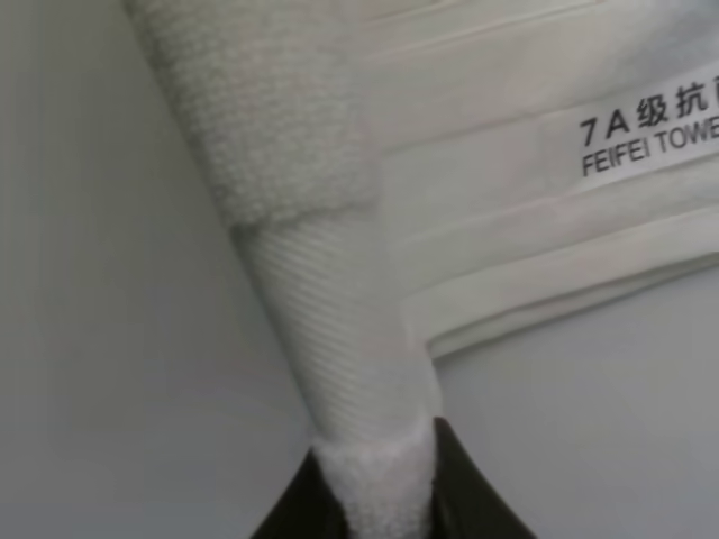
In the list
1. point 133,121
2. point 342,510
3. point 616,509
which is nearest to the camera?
point 342,510

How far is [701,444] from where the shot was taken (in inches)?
11.14

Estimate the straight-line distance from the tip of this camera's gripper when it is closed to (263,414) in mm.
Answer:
144

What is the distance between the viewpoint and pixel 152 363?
24.8cm

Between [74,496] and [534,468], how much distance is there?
0.179 meters

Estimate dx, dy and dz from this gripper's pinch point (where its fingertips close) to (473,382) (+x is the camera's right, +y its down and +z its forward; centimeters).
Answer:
(3.9, 1.2, 13.7)

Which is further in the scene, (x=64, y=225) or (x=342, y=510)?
(x=64, y=225)

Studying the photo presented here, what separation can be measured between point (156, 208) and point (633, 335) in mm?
176

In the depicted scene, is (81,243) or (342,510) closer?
(342,510)

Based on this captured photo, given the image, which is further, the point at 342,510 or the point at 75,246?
the point at 75,246

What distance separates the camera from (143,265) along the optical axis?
9.34 inches

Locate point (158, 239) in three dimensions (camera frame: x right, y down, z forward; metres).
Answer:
(-0.069, -0.011, 0.235)

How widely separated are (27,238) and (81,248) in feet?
0.060

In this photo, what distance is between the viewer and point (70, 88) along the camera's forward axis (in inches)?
8.64

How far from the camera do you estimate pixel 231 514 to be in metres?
0.269

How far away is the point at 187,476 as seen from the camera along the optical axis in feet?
0.859

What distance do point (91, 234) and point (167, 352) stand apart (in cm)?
4.9

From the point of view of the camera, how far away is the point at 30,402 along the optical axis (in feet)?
0.820

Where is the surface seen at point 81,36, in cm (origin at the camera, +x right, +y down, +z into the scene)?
(-8.7, -7.3, 21.5)

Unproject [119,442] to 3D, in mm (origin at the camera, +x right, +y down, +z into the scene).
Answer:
(-90, 64, 256)

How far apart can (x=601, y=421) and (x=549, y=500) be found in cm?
4.0

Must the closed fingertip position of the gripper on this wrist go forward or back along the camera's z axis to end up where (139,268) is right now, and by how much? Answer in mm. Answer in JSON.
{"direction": "forward", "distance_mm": 117}

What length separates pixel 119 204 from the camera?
0.231m

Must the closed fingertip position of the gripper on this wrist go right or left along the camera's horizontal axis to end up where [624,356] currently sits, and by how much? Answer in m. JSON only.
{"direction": "right", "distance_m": 0.096}

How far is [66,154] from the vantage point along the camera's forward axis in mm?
226

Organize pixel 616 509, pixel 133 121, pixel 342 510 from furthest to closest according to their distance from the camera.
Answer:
pixel 616 509
pixel 133 121
pixel 342 510
